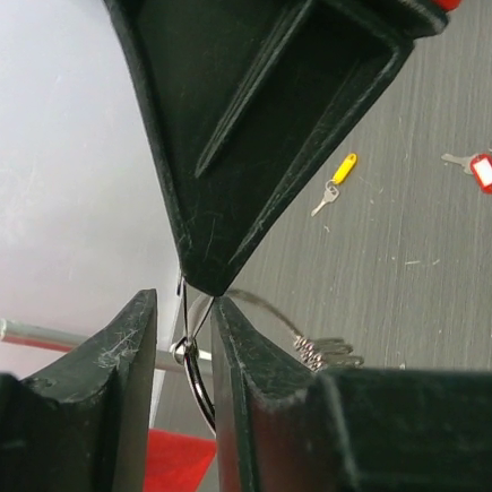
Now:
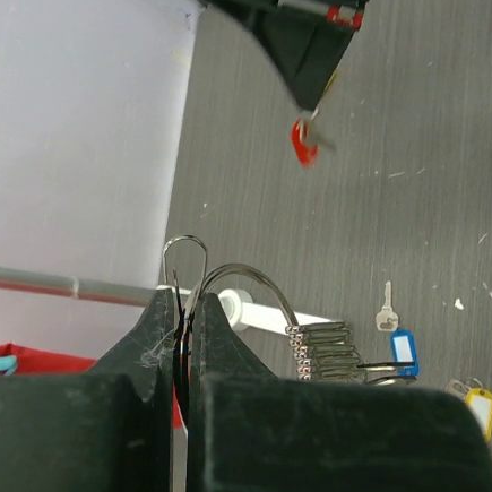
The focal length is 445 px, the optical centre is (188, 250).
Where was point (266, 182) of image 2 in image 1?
[285, 255]
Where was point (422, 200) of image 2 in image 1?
[436, 290]
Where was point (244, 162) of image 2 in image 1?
hidden
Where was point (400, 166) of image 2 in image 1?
[416, 255]
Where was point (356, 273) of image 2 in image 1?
[371, 352]
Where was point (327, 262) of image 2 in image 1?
[343, 339]
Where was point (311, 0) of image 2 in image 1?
moved
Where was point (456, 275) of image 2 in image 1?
[468, 365]
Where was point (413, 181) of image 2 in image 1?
[428, 271]
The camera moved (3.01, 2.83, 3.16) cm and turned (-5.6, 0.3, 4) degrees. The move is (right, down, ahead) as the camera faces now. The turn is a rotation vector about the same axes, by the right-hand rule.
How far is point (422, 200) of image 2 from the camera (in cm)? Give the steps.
Same point in image 1: (436, 290)
Lens distortion: small
With the camera's turn undone = (436, 290) rotated by (5.6, -0.3, -4) degrees = (433, 229)
Shift in y = 229 − 200 = 29 px
Pixels from centre = 229 − 250 = -21 px
Depth = (focal length × move down − pixels from centre × move ahead) / shift = (445 × 2.83 − (-21) × 3.16) / 29 = (1259.35 − (-66.36)) / 29 = 1325.71 / 29 = 45.7 cm
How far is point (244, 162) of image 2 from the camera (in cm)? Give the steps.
Same point in image 1: hidden, so can't triangulate
Estimated depth ≈ 67.8 cm
